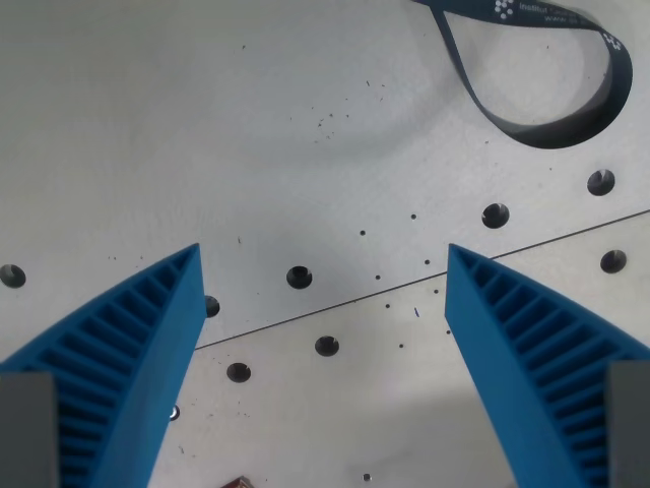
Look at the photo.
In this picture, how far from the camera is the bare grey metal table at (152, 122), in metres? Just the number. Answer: 0.383
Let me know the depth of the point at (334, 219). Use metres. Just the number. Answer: 0.413
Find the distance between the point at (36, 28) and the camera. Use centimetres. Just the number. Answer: 35.8
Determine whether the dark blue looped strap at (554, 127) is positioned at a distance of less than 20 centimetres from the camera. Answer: no
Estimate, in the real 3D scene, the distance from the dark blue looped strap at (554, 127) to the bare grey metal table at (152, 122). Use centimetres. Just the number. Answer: 25.2
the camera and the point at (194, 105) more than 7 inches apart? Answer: yes
